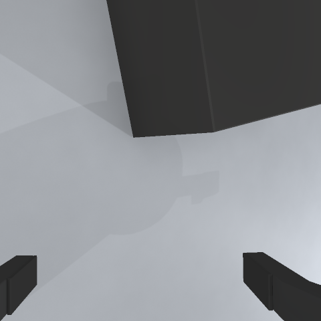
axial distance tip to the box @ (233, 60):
1.0 centimeters
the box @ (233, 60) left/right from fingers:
right: 4.7 centimeters
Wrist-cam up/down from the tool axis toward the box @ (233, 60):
up
